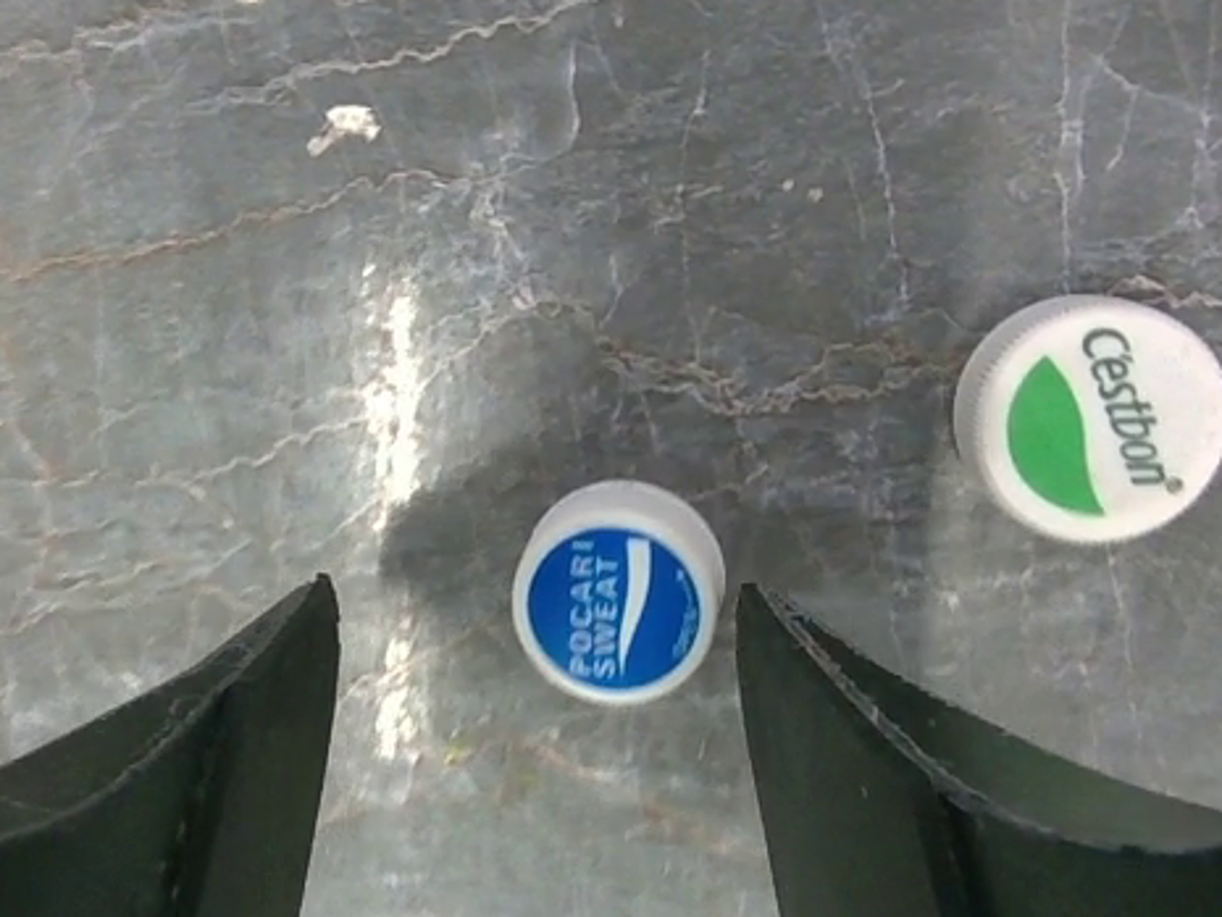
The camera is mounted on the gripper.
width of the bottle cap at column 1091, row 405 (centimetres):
3
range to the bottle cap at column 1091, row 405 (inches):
5
